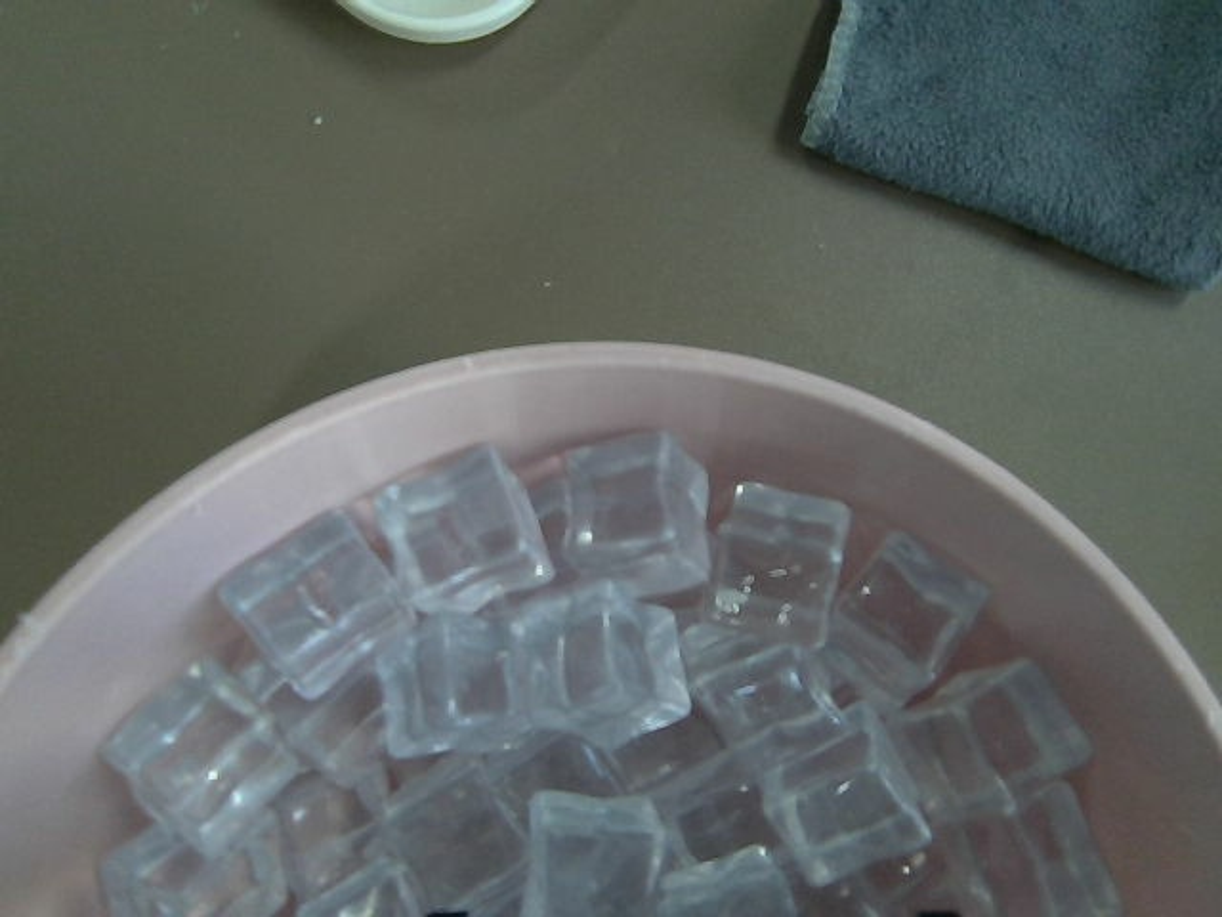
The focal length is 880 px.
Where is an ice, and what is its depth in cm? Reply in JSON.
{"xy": [316, 600], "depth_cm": 15.4}
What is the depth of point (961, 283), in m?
0.24
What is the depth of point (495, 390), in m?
0.13
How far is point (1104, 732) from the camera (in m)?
0.15
